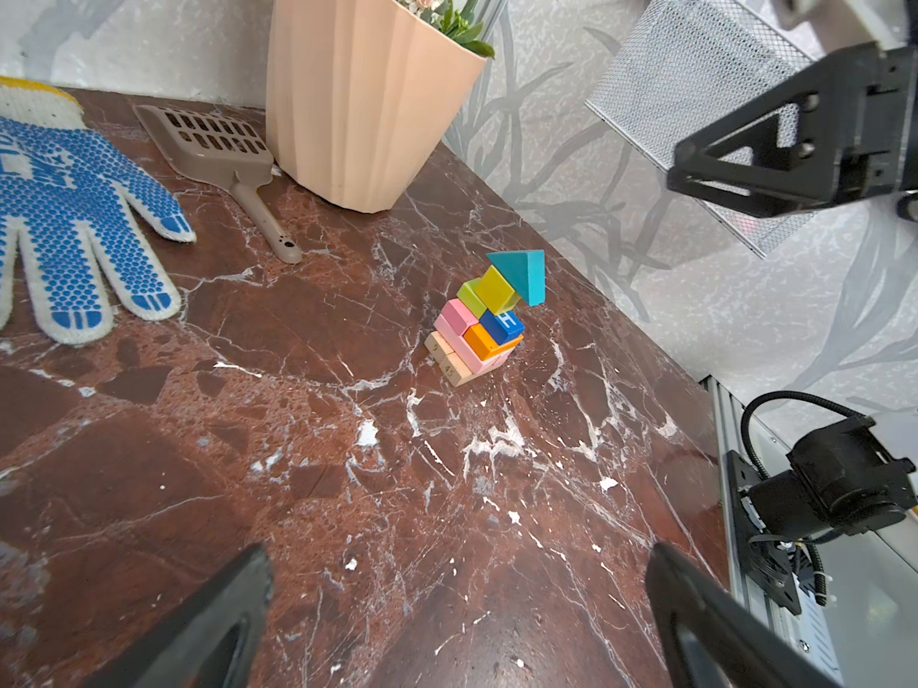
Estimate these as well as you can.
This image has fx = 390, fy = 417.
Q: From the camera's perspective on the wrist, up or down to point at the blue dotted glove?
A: Up.
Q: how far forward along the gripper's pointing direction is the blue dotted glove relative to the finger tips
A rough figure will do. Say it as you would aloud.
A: One hundred ninety-three millimetres.
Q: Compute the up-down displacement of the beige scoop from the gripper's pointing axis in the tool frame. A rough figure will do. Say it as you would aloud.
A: Up seventy-eight millimetres.
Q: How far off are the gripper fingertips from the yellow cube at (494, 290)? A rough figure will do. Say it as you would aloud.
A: Two hundred fifty-four millimetres.
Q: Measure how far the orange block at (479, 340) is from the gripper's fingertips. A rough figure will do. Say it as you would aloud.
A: Two hundred forty-six millimetres.
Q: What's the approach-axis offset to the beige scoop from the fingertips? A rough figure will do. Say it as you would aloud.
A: Three hundred seven millimetres.
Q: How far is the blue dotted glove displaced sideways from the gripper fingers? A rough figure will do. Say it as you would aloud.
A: Left two hundred seventy millimetres.
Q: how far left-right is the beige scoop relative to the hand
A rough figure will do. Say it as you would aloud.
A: Left two hundred six millimetres.
